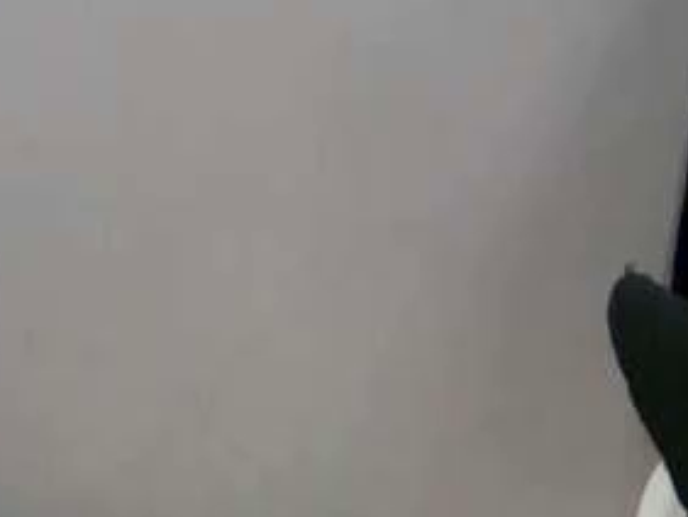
I'd like the distance from the camera to the point at (x=484, y=135).
A. 496 mm
B. 882 mm
-> A
Pick the nearer of the point at (x=154, y=81) and the point at (x=579, y=503).
A. the point at (x=579, y=503)
B. the point at (x=154, y=81)
-> B
Next, the distance between the point at (x=50, y=342) and the point at (x=579, y=503).
A. 382 mm
B. 233 mm
-> A
distance from camera to the point at (x=545, y=323)?
A. 1131 mm
B. 255 mm
C. 537 mm
-> C
